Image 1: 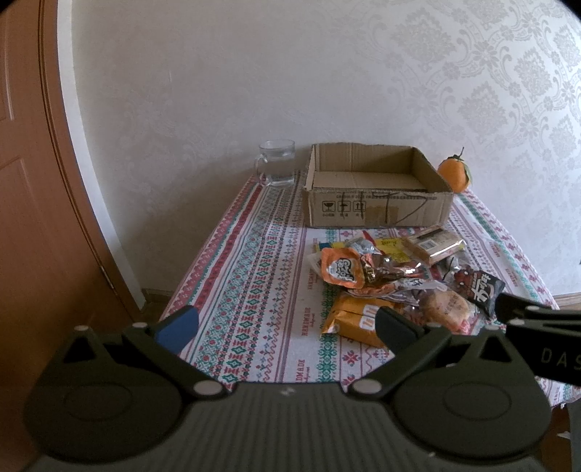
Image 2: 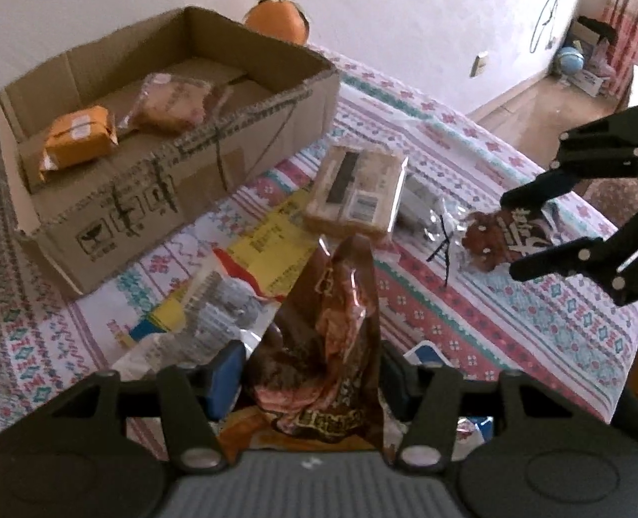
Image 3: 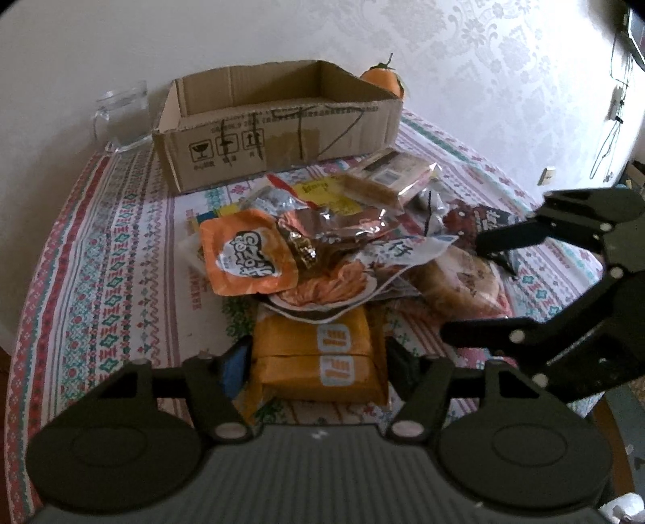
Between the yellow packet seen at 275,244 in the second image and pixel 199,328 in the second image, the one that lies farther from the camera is the yellow packet seen at 275,244 in the second image.
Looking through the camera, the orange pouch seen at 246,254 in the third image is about 18cm away.
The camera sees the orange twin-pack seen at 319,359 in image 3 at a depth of 13cm.
